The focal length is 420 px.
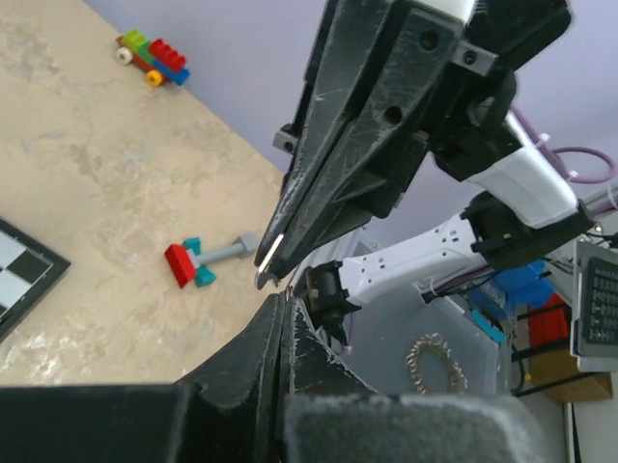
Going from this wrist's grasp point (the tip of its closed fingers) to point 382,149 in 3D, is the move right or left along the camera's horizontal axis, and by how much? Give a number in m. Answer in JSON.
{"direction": "right", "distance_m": 0.043}

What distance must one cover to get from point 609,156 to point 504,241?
35.8cm

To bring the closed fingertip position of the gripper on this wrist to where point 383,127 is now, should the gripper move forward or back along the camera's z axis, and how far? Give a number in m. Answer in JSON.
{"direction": "forward", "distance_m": 0.024}

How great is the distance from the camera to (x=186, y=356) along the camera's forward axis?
0.586 meters

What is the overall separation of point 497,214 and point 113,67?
70.5cm

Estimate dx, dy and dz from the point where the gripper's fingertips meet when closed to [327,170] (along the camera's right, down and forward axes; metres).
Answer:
(0.016, -0.051, 0.022)

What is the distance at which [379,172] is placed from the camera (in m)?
0.205

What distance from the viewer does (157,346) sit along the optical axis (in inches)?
22.42

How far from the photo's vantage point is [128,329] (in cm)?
55.8

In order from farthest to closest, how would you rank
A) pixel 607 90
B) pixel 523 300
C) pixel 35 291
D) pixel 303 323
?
1. pixel 523 300
2. pixel 607 90
3. pixel 35 291
4. pixel 303 323

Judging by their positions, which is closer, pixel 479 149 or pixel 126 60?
pixel 479 149

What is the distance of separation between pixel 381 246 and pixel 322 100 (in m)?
0.794

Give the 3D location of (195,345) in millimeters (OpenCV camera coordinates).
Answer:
(-165, 166, 601)

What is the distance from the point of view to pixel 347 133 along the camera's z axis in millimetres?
173

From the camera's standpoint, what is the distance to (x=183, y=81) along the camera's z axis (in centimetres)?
84.5

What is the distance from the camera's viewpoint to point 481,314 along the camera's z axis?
1.051 m

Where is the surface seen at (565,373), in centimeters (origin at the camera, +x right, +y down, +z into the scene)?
(128.9, 71.5, 206.2)

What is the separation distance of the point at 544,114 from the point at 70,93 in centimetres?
78.3

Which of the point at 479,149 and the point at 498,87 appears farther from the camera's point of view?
the point at 479,149

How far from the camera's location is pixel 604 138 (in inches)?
26.34

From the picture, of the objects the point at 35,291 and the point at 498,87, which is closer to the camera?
the point at 498,87

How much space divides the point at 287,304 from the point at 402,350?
0.751 metres

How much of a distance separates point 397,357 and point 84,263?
57.5 cm

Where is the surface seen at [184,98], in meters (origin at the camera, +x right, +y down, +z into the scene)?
(-0.248, -0.265, 0.827)

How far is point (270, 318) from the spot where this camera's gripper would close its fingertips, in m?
0.032

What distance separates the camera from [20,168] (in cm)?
57.8

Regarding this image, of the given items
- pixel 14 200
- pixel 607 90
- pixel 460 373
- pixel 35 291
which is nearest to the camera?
pixel 35 291
